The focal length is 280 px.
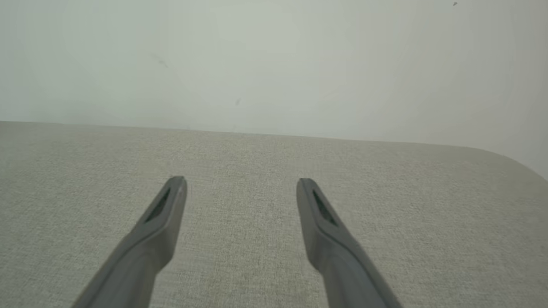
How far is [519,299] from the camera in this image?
209 mm

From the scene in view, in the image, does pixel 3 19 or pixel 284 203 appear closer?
pixel 284 203

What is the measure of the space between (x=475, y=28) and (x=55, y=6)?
780mm

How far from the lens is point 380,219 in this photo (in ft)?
0.87

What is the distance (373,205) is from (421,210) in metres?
0.04

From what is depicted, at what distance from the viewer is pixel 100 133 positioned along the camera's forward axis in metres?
0.38

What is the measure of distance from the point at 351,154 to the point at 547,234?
0.645 ft

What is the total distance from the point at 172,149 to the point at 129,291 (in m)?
0.30

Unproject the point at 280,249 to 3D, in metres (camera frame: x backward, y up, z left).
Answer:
(-0.220, -0.073, -0.004)

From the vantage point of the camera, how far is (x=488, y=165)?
0.40 m

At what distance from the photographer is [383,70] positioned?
1.811 ft

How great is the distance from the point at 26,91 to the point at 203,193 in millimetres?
612

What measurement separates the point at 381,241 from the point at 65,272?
239 millimetres

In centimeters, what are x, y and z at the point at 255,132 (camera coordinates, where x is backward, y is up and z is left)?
(-61.9, 4.6, 4.2)

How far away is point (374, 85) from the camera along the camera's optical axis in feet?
1.86

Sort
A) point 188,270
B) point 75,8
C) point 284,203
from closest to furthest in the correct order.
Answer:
point 188,270, point 284,203, point 75,8

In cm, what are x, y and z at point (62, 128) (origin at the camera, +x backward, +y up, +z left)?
(-39.5, 3.8, 32.2)

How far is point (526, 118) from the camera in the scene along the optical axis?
59.6 centimetres

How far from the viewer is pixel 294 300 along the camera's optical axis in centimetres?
18.8

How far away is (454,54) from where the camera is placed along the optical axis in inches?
21.13

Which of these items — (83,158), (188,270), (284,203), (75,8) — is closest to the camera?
(188,270)

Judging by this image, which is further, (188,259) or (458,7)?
(458,7)

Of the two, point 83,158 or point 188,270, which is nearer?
point 188,270
